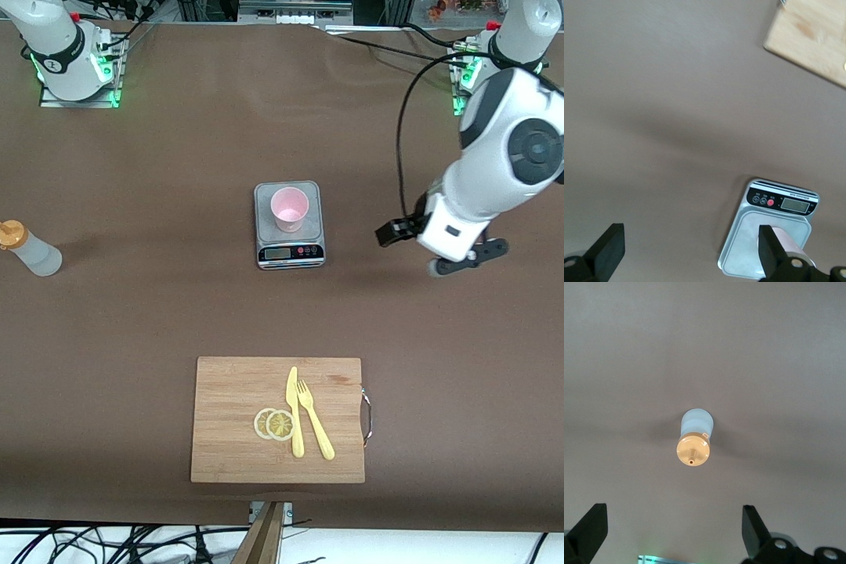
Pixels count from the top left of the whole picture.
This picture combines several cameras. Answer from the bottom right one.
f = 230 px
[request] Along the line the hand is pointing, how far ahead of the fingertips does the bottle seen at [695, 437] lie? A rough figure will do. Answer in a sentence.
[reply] To be level with the bottle seen at [695, 437], the gripper must still advance 8 inches.
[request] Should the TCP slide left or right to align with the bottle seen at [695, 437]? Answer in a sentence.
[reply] With the gripper as reference, the bottle seen at [695, 437] sits to the right.
